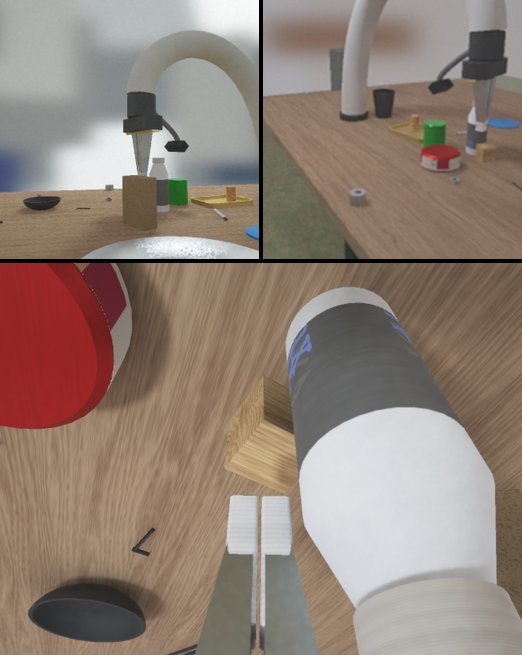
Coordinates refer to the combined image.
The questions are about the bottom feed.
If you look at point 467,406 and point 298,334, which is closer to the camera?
point 298,334

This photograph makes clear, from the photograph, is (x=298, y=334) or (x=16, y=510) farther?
(x=16, y=510)

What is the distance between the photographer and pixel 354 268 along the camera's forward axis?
0.439 feet

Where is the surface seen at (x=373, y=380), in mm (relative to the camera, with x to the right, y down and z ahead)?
(29, -20, 94)

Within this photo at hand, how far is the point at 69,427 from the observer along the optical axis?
0.187 m

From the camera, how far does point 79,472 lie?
0.690 ft

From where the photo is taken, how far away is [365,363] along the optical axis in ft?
0.327

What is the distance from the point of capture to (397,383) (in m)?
0.092

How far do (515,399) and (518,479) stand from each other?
65 mm

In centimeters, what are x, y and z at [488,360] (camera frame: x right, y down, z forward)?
(10.0, -4.3, 16.0)

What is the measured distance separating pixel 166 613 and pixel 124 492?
18.0 cm

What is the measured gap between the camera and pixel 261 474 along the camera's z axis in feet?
0.539

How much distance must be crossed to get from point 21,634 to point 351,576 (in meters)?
0.447

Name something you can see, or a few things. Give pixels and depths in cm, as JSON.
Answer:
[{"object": "hex key", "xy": [141, 542], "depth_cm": 25.8}, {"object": "block", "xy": [263, 438], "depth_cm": 14.9}, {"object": "bowl", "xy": [88, 613], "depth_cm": 33.6}, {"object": "bottle", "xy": [393, 485], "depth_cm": 7.4}]

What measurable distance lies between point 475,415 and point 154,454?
0.549ft

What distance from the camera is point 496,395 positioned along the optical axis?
17.3 cm

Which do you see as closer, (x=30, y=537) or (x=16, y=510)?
(x=16, y=510)

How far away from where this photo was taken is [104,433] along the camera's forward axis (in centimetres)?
18.9
